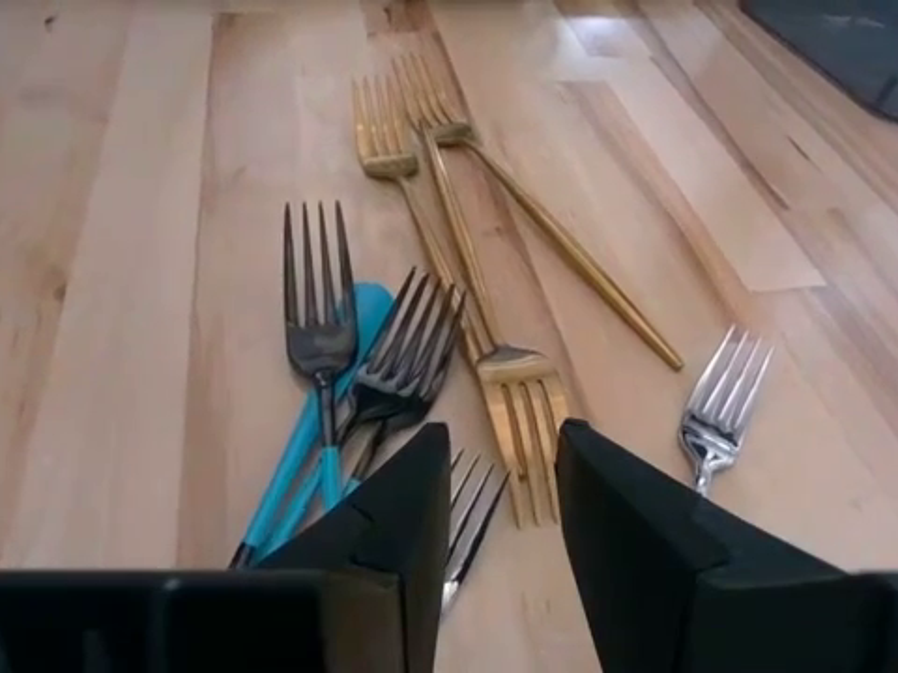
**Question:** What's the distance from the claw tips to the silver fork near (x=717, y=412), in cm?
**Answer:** 14.2 cm

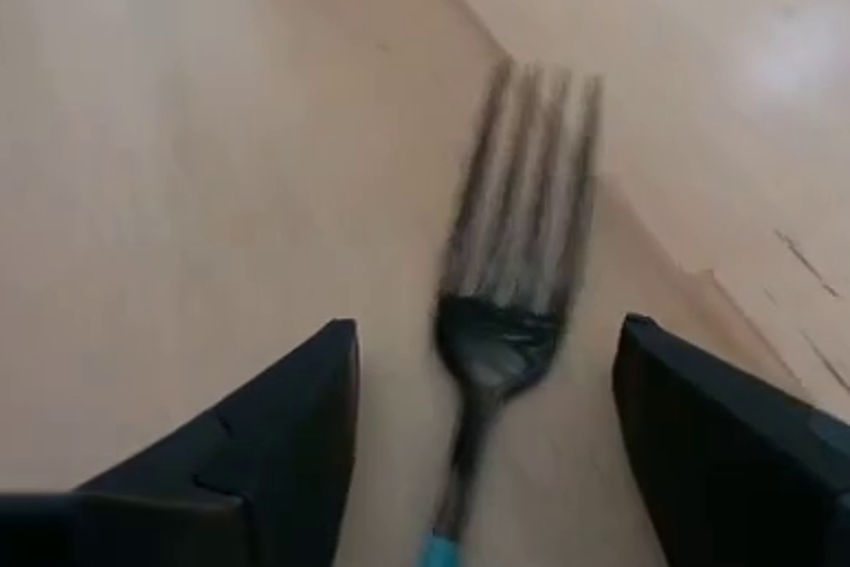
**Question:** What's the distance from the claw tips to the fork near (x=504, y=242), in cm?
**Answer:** 2.2 cm

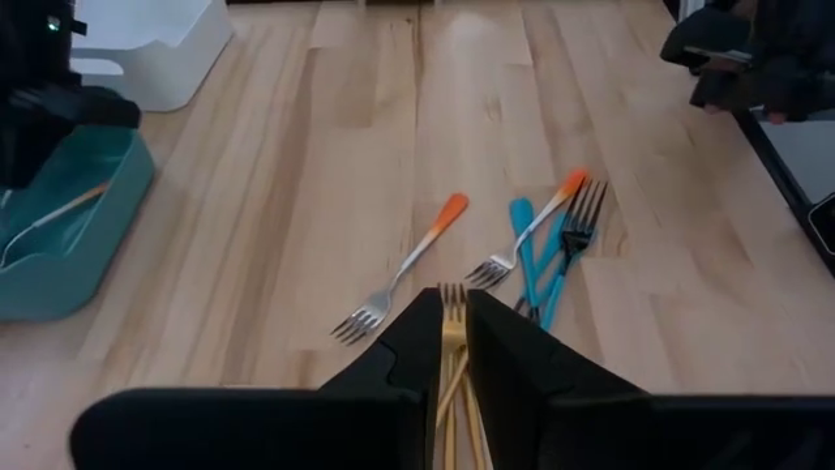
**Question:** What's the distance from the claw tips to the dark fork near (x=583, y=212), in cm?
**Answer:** 30.0 cm

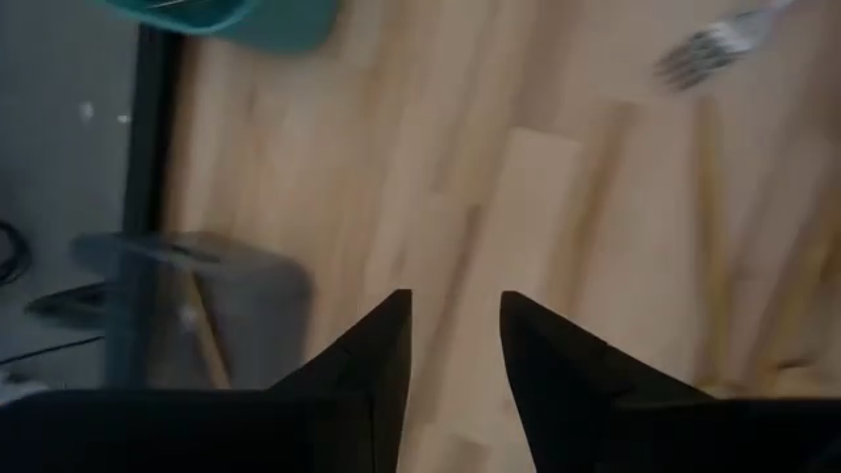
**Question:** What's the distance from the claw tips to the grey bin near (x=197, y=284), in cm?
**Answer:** 29.2 cm

